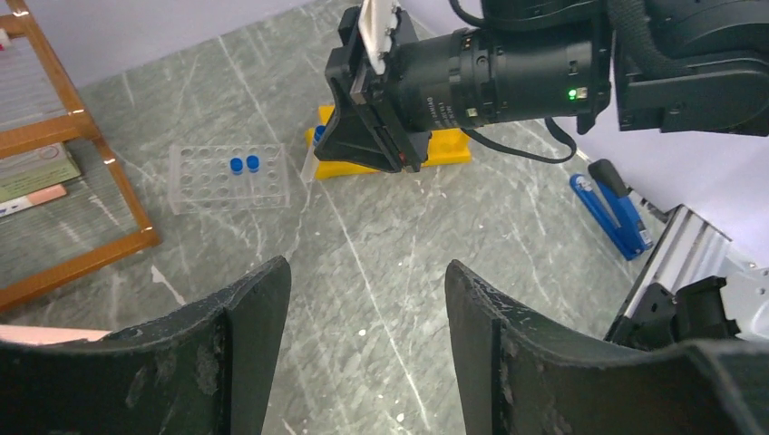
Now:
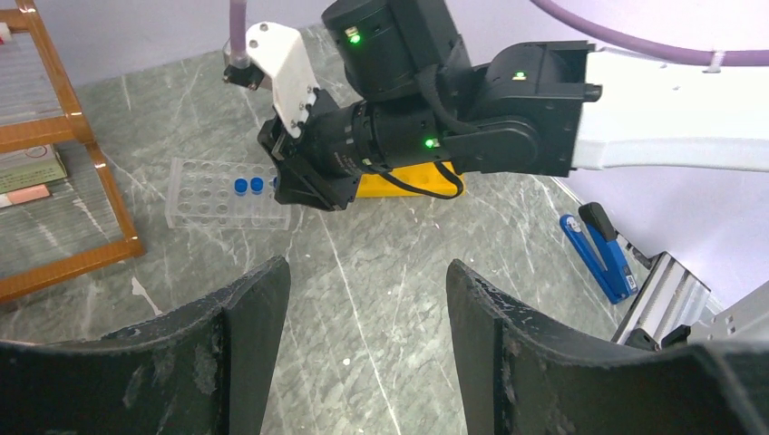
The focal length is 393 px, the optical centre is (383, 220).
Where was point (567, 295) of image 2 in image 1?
[580, 255]
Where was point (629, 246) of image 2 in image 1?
[644, 202]
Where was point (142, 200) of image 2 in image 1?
[154, 192]
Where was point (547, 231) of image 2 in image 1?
[557, 192]
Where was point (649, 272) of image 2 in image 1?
[666, 226]
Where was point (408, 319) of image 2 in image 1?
[420, 288]
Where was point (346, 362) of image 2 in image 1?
[362, 332]
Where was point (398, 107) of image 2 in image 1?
moved
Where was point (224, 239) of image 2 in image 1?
[235, 224]
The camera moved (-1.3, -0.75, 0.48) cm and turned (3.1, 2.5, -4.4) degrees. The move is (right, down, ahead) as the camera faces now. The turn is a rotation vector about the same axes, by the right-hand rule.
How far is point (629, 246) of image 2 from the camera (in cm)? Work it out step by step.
Same point in image 1: (644, 202)
Lens distortion: small
With the camera's turn undone = (644, 202) rotated by (-3.1, -2.5, 4.4) degrees = (620, 242)
Parallax in x = 620 − 629 = -9 px, too small to triangulate
Estimated depth ≈ 68.5 cm
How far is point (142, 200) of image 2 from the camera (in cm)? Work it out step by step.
Same point in image 1: (154, 192)
Lens distortion: small
With the camera's turn undone = (154, 192) rotated by (-3.1, -2.5, 4.4) degrees = (133, 194)
Parallax in x = 133 − 142 = -9 px, too small to triangulate
Estimated depth ≈ 44.4 cm
